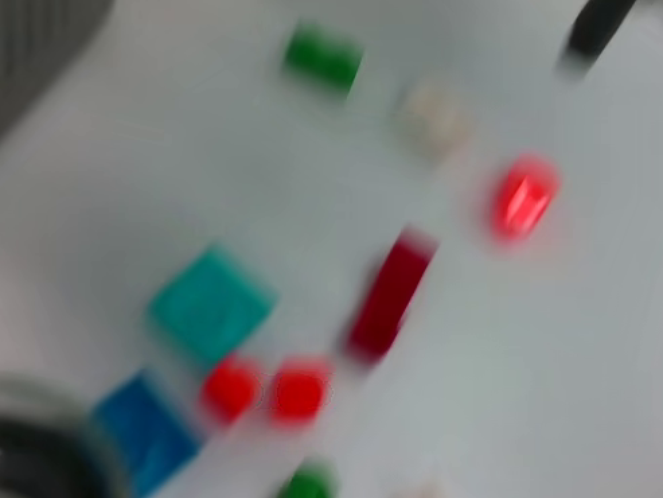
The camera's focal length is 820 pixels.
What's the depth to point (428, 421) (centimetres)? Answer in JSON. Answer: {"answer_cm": 29.4}
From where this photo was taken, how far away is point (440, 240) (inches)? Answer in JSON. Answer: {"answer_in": 13.3}
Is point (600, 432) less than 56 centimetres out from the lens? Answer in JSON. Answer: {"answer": true}
